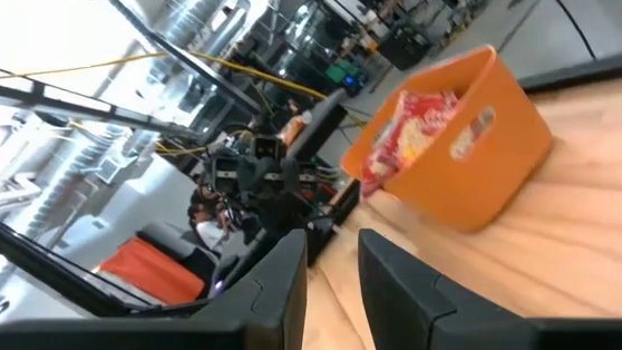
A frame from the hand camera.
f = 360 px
For pixel (78,167) and the basket at (463,155), which is farther from the camera?
Answer:
Pixel (78,167).
For pixel (146,279) and pixel (280,29), which is farther from the camera?
Answer:
Pixel (280,29).
For pixel (522,65) and pixel (126,154), which is farther from the camera?
Answer:
Pixel (126,154).
For pixel (216,32) and pixel (378,169), which is farther from the camera?
Answer:
Pixel (216,32).
